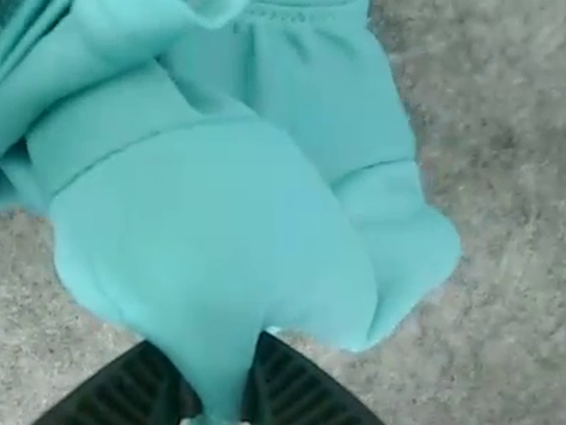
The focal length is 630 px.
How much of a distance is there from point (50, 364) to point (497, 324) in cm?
16.4

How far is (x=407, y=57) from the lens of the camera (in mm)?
201

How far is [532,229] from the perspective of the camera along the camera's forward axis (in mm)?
222

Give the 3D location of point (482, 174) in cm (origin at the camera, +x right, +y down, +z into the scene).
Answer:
(6.6, -1.3, 21.4)

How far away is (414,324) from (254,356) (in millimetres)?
121

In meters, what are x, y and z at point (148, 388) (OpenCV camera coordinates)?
(-0.023, 0.030, 0.108)

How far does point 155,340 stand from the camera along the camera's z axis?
0.401 feet

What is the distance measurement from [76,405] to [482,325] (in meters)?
0.171

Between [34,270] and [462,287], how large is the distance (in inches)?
5.90

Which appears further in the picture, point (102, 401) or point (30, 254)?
point (30, 254)

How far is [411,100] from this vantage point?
205mm

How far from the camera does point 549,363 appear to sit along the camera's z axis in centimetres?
24.0

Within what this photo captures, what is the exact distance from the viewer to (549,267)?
227 mm

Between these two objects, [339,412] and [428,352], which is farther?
[428,352]

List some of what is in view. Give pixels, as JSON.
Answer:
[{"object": "teal shirt", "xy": [208, 247]}]

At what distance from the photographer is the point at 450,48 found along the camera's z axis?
0.201 m

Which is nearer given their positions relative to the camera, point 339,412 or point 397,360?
point 339,412

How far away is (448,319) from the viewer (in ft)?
0.760
